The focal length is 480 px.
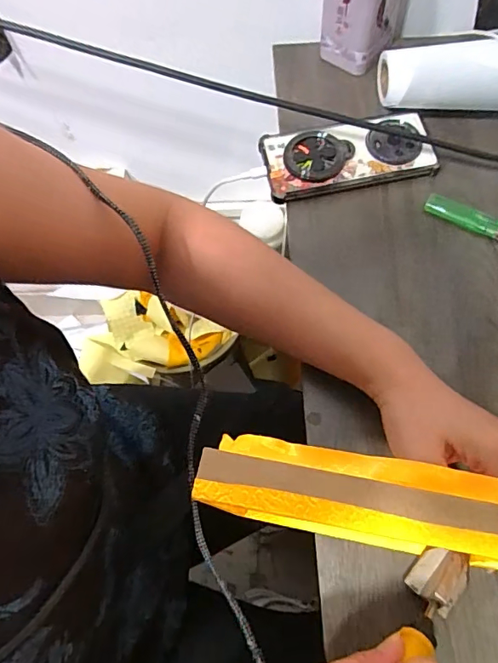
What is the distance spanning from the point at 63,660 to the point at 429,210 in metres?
0.42

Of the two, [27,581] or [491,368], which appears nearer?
[27,581]

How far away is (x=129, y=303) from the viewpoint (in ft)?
2.94

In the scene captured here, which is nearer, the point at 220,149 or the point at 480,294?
the point at 480,294

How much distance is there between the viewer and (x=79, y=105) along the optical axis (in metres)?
0.69

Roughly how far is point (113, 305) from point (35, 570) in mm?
695

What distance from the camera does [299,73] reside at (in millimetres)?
539

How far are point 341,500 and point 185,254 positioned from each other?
0.23 meters

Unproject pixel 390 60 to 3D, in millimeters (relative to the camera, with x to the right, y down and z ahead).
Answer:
(141, -269, 465)

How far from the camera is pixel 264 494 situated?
0.20 m

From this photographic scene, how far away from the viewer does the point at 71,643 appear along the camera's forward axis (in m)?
0.24

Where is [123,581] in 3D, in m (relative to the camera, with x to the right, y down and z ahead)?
(-0.096, 0.194, 0.382)

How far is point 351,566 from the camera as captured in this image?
0.33 m

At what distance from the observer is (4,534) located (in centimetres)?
22.6

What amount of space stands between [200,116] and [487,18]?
0.36 meters

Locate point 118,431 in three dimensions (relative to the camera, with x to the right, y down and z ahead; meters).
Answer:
(-0.132, 0.103, 0.508)

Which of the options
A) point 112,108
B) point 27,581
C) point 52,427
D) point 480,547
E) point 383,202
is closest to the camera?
point 480,547

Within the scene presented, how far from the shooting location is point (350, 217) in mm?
448

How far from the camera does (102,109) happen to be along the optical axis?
69.2 cm

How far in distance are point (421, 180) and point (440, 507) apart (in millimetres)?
358

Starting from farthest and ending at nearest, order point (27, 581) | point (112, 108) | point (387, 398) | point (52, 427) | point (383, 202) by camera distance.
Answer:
point (112, 108) > point (383, 202) > point (387, 398) > point (52, 427) > point (27, 581)

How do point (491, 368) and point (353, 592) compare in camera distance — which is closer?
point (353, 592)

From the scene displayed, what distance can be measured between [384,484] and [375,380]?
13.8 cm
